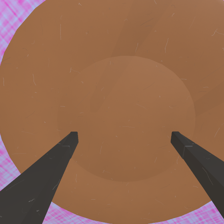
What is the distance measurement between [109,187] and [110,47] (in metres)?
0.164

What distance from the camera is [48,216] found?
0.715ft

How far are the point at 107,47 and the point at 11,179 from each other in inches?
8.37

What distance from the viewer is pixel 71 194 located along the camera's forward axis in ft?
0.593

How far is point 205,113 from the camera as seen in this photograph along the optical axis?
0.144 m

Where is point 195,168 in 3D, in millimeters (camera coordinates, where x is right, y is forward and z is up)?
(60, 103, -41)

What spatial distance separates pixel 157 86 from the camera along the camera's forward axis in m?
0.141

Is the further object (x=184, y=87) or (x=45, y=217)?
(x=45, y=217)

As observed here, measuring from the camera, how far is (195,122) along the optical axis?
15.1cm

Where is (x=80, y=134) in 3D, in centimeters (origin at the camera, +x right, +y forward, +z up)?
(-3.6, 16.3, -2.5)

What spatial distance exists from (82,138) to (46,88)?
0.216 feet

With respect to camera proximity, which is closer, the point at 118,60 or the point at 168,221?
the point at 118,60

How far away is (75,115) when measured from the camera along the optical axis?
156 millimetres

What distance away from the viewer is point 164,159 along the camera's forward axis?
168 mm

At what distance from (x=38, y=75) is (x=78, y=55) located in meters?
0.042

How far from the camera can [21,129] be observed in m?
0.153

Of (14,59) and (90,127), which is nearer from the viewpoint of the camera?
(14,59)

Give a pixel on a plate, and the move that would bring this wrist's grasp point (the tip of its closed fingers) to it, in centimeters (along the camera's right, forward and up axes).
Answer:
(117, 101), offset (-0.7, 0.1, 3.7)
